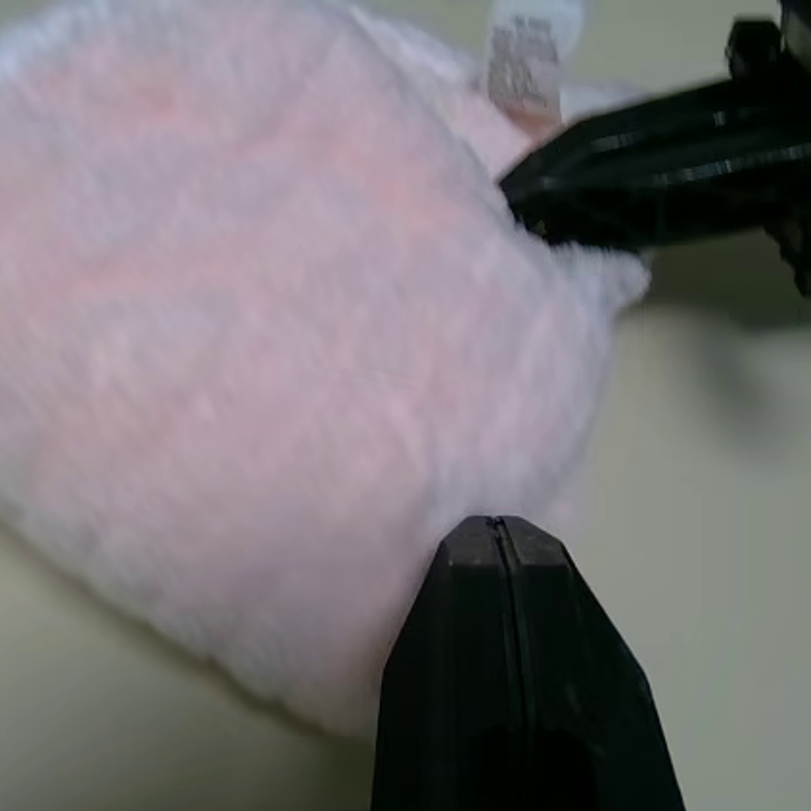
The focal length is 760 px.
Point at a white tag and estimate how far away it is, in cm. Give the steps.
Location: (533, 33)
Edge pixels: (488, 52), (566, 61)
Span in the image = sqrt((566 - 488)^2 + (61 - 52)^2) = 79 px
Real span: about 1.9 cm
Depth = focal length * real span / span in the image = 760 * 1.9 / 79 = 18.3 cm
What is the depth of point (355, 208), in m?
0.18
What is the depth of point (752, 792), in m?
0.13
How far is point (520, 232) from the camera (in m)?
0.17
